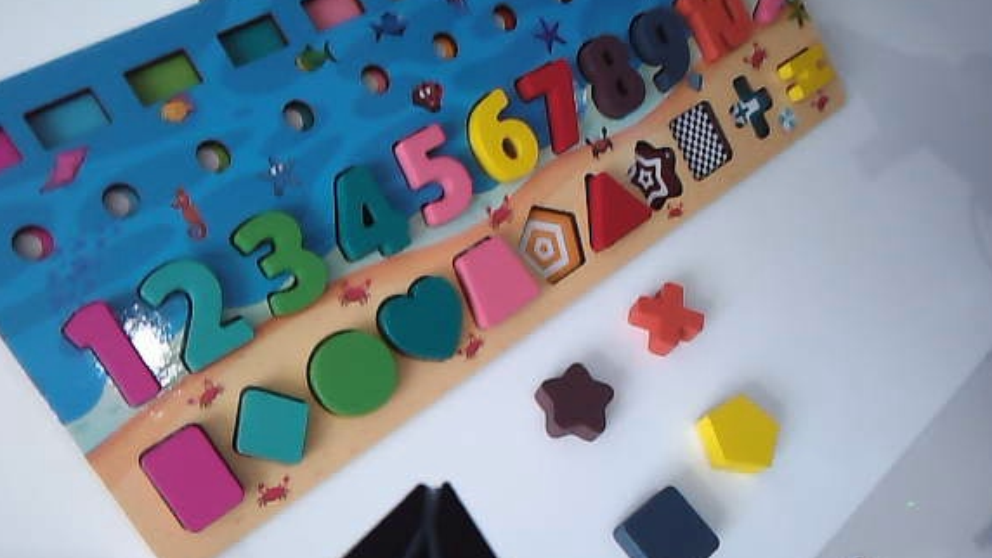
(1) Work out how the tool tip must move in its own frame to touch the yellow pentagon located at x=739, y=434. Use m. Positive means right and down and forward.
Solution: [0.119, 0.107, 0.205]
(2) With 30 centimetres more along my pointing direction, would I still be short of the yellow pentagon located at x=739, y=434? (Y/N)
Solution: N.
